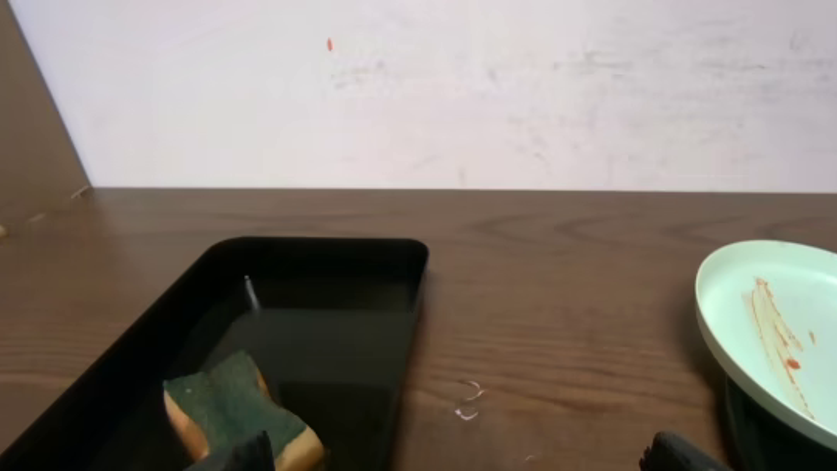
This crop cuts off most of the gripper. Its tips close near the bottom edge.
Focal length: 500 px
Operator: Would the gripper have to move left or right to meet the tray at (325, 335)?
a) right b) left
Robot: b
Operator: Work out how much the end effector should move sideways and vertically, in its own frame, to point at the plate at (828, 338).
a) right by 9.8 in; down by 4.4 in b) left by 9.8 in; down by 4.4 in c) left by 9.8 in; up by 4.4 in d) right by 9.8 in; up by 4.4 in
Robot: a
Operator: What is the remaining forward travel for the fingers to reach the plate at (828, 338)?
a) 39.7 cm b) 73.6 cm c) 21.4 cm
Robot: c
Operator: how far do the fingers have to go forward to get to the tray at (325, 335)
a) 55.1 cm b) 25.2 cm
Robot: b
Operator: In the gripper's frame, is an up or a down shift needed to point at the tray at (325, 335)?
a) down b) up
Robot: a
